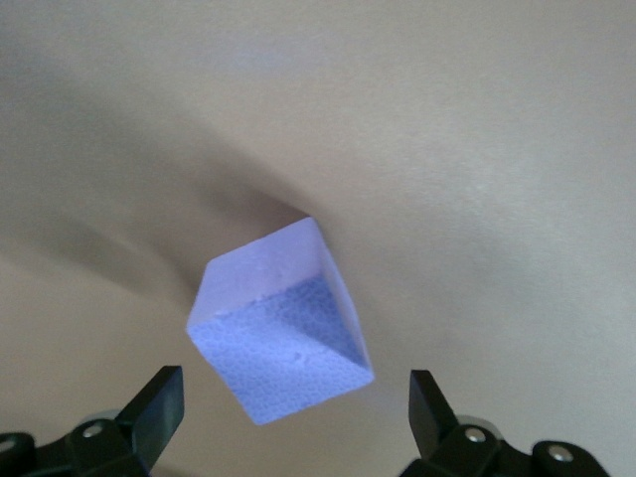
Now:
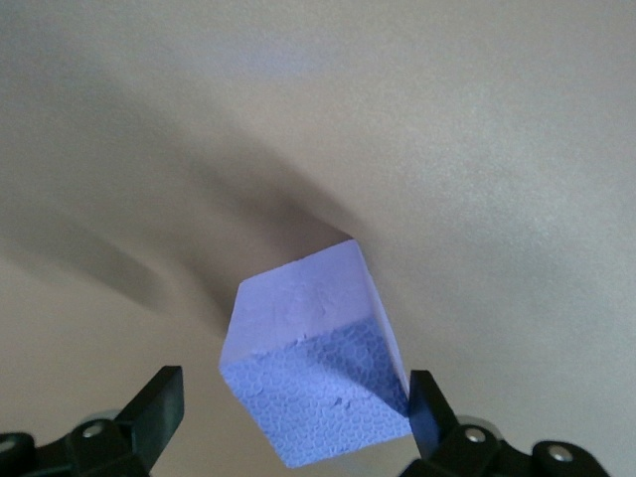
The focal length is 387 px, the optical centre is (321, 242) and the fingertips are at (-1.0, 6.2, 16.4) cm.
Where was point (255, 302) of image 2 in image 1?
[221, 275]
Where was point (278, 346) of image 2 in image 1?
[239, 306]
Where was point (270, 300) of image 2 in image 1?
[234, 272]
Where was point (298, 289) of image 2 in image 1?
[259, 261]
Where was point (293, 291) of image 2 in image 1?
[255, 263]
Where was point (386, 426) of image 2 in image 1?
[342, 379]
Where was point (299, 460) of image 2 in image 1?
[266, 416]
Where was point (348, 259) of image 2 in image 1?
[304, 232]
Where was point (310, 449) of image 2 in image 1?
[275, 405]
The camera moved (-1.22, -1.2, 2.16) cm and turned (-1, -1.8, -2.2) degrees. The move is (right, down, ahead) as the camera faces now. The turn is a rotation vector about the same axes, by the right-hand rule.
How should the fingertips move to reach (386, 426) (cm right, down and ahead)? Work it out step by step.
In image 1: (342, 379)
Lens distortion: small
Corrected for the turn = (342, 379) rotated by (1, 1.8, 2.2) degrees = (349, 373)
Parallax in y = 373 − 426 = -53 px
Pixels from centre = 373 − 242 = 131 px
Depth = (focal length × move down − pixels from centre × move ahead) / parallax = (387 × (-1.2) − 131 × 2.16) / (-53) = (-464.4 − 282.96) / (-53) = -747.36 / (-53) = 14.1 cm
Right of the camera = (x − centre x) × depth / focal length = (386 − 321) × 14.1 / 387 = 2.4 cm
Down from the camera = (y − centre y) × depth / focal length = (426 − 242) × 14.1 / 387 = 6.7 cm
From the fingertips = (right, down, depth) − fingertips = (2.4, 6.7, 14.1) − (-1.0, 6.2, 16.4) = (3.4, 0.5, -2.3) cm
Between the fingers? maybe
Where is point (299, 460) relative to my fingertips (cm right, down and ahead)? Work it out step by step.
In image 1: (266, 416)
Lens distortion: small
Corrected for the turn = (266, 416) rotated by (1, 1.8, 2.2) degrees = (272, 405)
Parallax in y = 405 − 460 = -55 px
Pixels from centre = 405 − 242 = 163 px
Depth = (focal length × move down − pixels from centre × move ahead) / parallax = (387 × (-1.2) − 163 × 2.16) / (-55) = (-464.4 − 352.08) / (-55) = -816.48 / (-55) = 14.8 cm
Right of the camera = (x − centre x) × depth / focal length = (299 − 321) × 14.8 / 387 = -0.8 cm
Down from the camera = (y − centre y) × depth / focal length = (460 − 242) × 14.8 / 387 = 8.3 cm
From the fingertips = (right, down, depth) − fingertips = (-0.8, 8.3, 14.8) − (-1.0, 6.2, 16.4) = (0.2, 2.1, -1.6) cm
Between the fingers? no
